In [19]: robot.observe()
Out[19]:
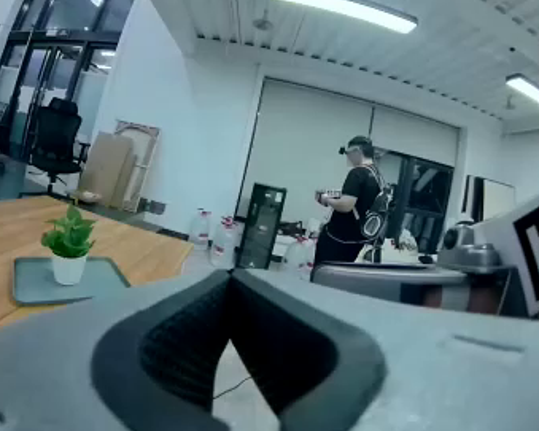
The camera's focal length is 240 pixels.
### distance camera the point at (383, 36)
Its depth is about 2.06 m.

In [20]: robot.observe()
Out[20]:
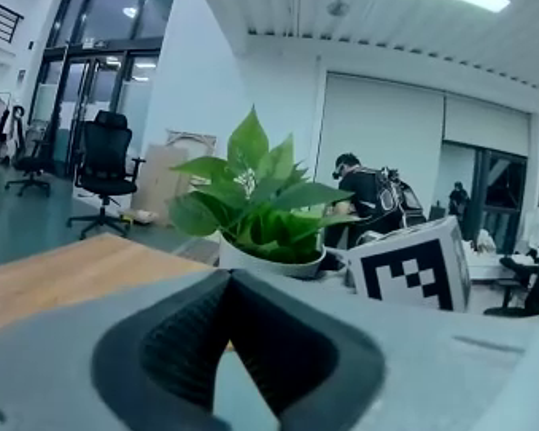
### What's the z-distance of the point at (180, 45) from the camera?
I'd estimate 2.67 m.

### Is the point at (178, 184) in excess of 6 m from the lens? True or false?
False

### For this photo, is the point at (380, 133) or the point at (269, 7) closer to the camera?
I'd say the point at (269, 7).

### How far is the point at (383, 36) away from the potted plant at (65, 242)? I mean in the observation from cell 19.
Roughly 3.12 m in a straight line.

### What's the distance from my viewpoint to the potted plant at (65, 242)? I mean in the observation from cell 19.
Close to 0.53 m.

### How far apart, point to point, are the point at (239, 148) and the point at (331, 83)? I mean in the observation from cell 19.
Around 1.64 m, point to point.

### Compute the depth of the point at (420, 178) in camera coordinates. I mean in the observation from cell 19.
3.91 m or so.

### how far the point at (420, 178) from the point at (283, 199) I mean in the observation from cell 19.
Best guess: 2.74 m.

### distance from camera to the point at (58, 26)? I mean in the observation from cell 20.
Roughly 2.83 m.

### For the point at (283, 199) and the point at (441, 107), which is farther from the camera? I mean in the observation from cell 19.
The farther one is the point at (441, 107).

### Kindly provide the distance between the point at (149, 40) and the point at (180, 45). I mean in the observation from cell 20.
Straight line: 0.78 m.

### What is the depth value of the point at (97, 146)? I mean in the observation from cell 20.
Roughly 1.94 m from the viewpoint.

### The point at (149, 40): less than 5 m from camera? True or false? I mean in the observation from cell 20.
True

